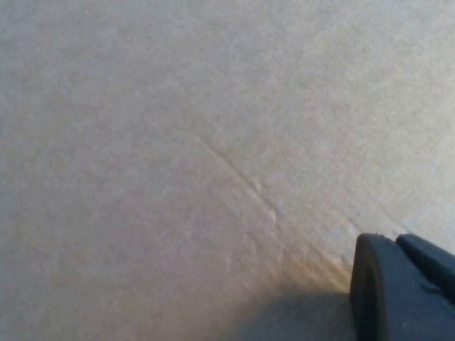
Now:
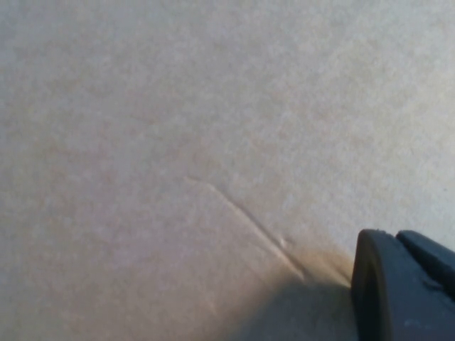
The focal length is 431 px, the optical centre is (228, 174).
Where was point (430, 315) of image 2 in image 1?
on the gripper
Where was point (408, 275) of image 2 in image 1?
on the gripper
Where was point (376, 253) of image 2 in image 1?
on the gripper
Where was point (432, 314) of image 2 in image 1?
on the gripper
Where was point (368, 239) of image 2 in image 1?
on the gripper
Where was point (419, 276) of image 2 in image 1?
on the gripper
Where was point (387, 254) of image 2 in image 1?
on the gripper
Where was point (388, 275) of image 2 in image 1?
on the gripper
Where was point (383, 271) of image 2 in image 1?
on the gripper
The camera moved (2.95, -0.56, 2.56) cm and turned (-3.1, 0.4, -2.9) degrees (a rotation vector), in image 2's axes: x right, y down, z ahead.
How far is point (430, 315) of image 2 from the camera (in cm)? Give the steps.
Same point in image 1: it moves with the camera, so can't triangulate
Depth by eye ≈ 7.6 cm
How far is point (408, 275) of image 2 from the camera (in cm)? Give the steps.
Same point in image 1: it moves with the camera, so can't triangulate
Depth by eye ≈ 9.1 cm
